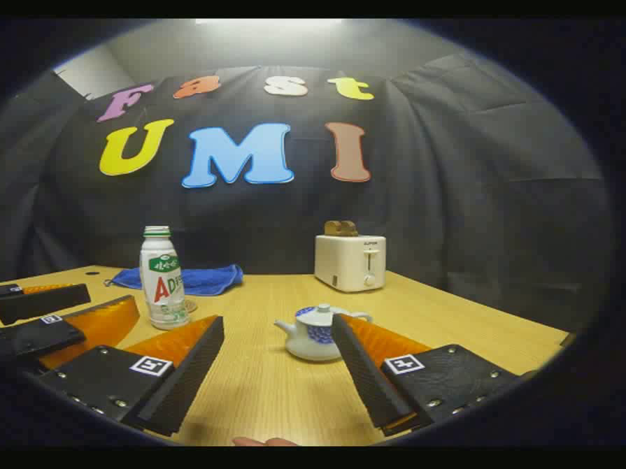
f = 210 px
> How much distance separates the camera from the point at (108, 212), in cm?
48.1 centimeters
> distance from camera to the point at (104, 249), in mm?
476 millimeters
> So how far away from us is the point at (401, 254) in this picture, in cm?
63.1 centimeters
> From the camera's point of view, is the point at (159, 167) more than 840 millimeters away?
no
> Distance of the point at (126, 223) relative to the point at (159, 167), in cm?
25.1 centimeters
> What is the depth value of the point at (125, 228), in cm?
50.7 centimeters
